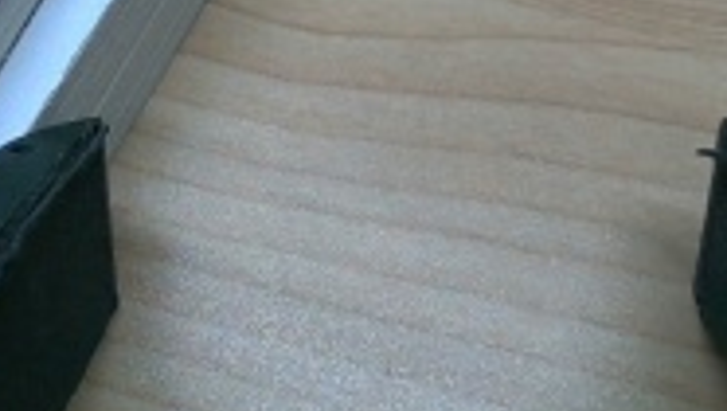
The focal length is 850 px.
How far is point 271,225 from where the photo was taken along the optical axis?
0.109 meters

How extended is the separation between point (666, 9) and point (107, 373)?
0.092 metres

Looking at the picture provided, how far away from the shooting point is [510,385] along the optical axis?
0.334ft

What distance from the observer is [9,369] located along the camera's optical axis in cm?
6.6

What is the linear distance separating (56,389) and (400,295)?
0.044m

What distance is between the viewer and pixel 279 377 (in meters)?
0.102

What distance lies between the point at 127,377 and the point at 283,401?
0.019m

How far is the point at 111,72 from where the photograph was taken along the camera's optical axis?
0.340 feet

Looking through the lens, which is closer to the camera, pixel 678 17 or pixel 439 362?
pixel 439 362

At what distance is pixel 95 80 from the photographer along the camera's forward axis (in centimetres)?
10.1

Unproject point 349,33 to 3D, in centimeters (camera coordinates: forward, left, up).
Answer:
(12.1, 0.2, 2.5)

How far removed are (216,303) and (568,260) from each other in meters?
0.044

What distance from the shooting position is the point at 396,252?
0.108 metres

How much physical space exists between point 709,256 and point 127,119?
0.240 feet

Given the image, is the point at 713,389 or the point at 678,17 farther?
the point at 678,17

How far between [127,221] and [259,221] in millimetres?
17

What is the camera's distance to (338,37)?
0.396ft

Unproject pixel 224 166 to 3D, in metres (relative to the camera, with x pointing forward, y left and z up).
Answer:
(0.112, 0.018, 0.005)

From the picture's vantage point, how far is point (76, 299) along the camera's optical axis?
79 millimetres

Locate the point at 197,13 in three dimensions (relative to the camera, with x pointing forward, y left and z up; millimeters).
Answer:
(120, 24, 28)
